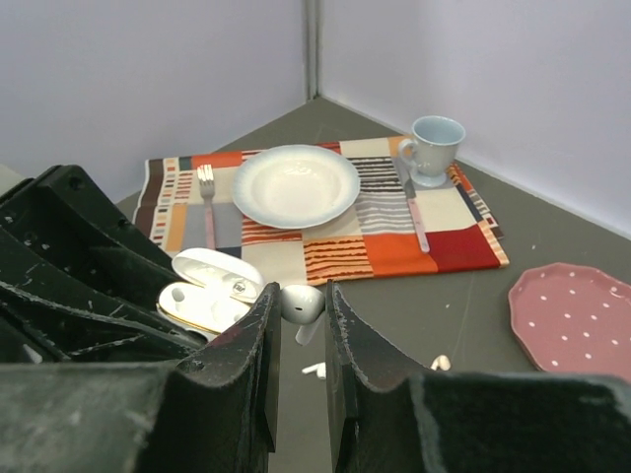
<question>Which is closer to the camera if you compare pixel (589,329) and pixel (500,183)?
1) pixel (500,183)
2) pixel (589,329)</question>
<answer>2</answer>
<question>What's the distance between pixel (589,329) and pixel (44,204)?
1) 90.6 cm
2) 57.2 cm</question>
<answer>2</answer>
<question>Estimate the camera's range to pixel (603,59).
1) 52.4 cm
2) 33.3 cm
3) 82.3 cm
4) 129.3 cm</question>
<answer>1</answer>
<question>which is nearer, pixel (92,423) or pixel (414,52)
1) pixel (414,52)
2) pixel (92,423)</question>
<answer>2</answer>
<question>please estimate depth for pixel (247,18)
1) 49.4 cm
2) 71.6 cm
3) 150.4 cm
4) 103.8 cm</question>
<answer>2</answer>
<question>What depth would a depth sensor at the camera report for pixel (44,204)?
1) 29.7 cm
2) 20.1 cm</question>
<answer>2</answer>
